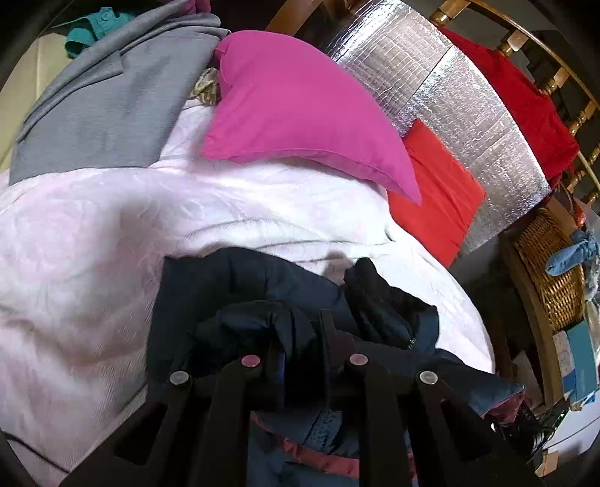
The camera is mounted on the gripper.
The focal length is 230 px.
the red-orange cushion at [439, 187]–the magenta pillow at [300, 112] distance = 0.587 m.
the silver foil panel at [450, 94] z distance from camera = 0.482 m.
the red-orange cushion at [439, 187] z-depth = 0.608 m.
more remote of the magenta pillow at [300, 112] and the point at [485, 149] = The point at [485, 149].
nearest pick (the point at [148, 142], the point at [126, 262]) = The point at [126, 262].
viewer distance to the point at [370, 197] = 0.395 m.
